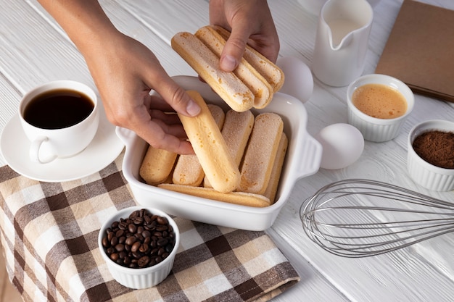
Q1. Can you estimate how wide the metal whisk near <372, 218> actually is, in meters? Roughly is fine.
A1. 0.08 m

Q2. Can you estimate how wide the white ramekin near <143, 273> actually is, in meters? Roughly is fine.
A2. 0.08 m

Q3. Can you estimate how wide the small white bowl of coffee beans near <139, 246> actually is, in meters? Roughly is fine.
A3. 0.08 m

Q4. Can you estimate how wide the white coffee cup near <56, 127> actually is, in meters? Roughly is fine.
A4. 0.09 m

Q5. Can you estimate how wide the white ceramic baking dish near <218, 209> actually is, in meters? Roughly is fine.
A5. 0.16 m

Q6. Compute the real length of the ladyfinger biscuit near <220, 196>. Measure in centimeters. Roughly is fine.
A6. 11 cm

